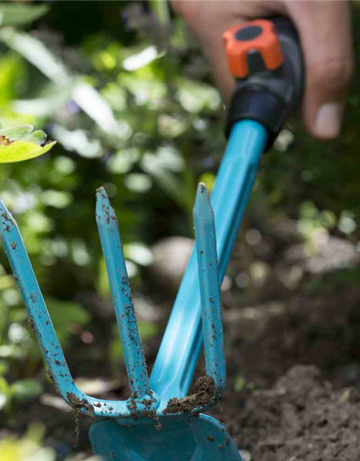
- range to the orange and black grip at x=263, y=72: 56.1 cm
- the blue handle shaft at x=226, y=235 depth value: 49.6 cm
- more remote of the curved tine at x=209, y=289 and point x=38, y=178: Point x=38, y=178
- the blue metal tine at x=121, y=295 distance to camera: 41.9 cm
- point x=24, y=169 camera distance: 70.5 cm
- camera-to-point x=240, y=346 distance: 68.4 cm
